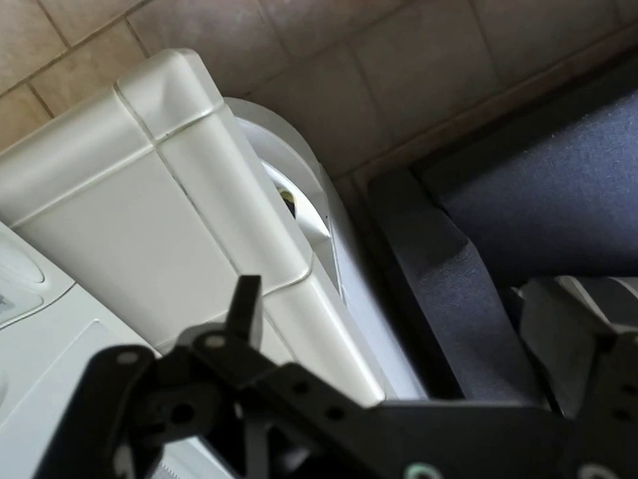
[request] From where the camera stands, is pixel <355, 236> or pixel <321, 407> closer?
[reply] pixel <321, 407>
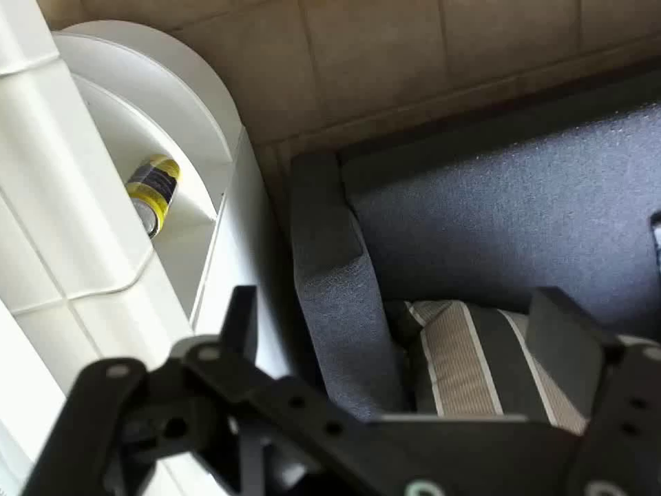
[request] From where the camera stands, is pixel <220, 343> or pixel <407, 474> closer?
[reply] pixel <407, 474>
